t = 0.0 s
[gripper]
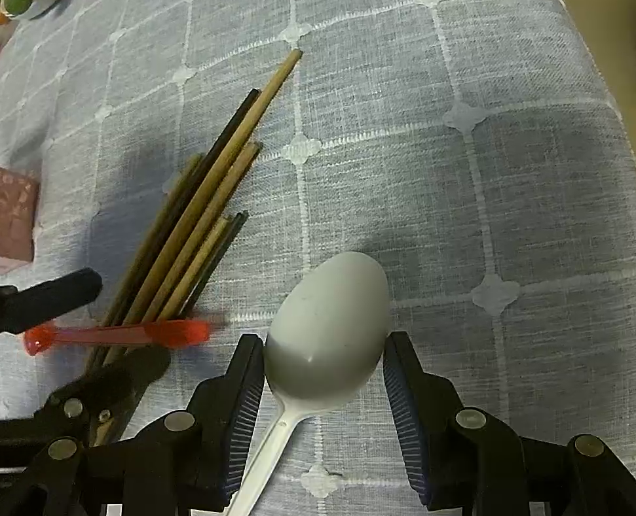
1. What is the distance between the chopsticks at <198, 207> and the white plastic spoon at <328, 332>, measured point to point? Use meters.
0.10 metres.
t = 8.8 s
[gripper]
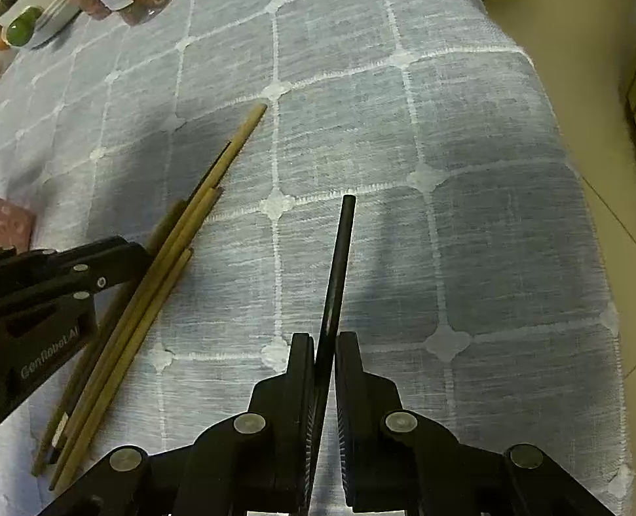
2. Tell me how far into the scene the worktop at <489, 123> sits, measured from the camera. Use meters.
0.16 metres.
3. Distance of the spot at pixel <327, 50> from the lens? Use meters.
0.20 metres.
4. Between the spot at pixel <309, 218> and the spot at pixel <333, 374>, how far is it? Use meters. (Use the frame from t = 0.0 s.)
0.07 metres.
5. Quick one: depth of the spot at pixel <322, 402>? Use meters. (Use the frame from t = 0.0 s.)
0.11 metres.
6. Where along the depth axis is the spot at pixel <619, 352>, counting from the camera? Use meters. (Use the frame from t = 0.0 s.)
0.11 metres.
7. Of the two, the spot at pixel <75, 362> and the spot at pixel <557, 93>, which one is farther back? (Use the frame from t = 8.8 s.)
The spot at pixel <557, 93>.
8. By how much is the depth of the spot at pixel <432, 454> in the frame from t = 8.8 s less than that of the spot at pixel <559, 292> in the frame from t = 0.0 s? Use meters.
0.06 metres.
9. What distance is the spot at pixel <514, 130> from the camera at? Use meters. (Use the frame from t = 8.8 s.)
0.16 metres.
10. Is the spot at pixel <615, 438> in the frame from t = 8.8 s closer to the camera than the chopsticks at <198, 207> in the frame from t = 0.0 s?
Yes.
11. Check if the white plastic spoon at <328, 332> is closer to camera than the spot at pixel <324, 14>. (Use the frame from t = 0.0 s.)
Yes.
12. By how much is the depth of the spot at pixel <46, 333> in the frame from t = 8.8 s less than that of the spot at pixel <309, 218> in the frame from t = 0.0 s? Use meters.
0.05 metres.
